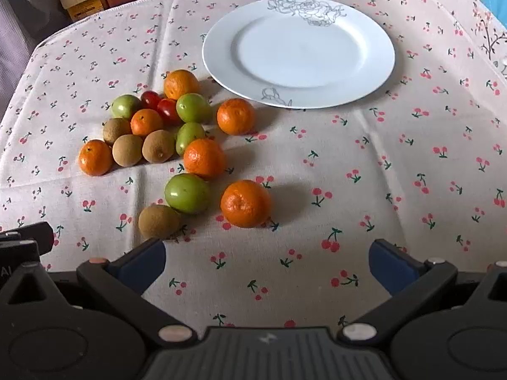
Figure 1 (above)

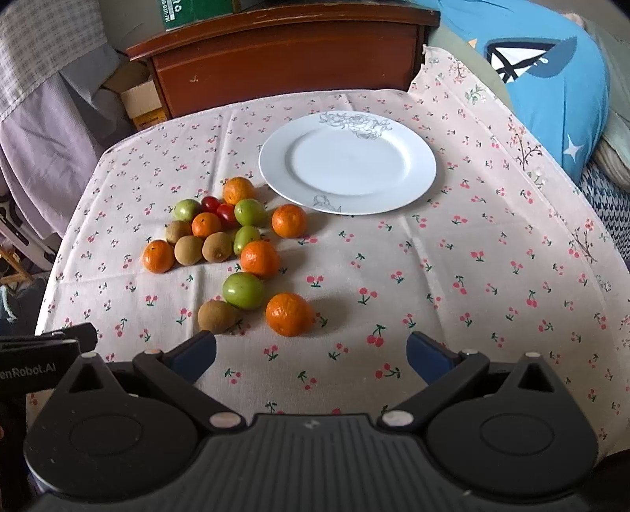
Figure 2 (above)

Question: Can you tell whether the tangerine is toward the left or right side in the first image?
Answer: left

